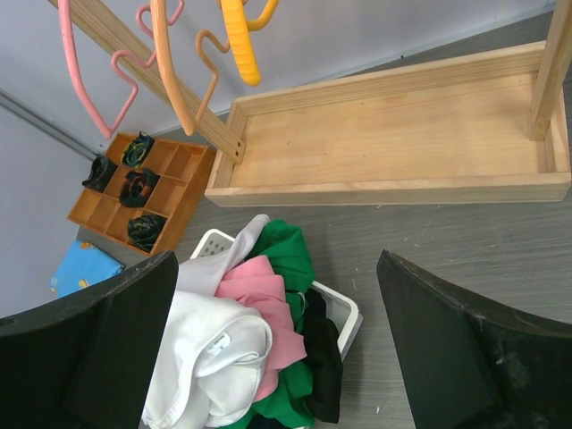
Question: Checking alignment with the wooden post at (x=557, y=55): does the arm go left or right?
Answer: right

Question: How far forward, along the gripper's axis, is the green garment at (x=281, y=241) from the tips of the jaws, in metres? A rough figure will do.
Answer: 0.21

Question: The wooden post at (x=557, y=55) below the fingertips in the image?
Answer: no

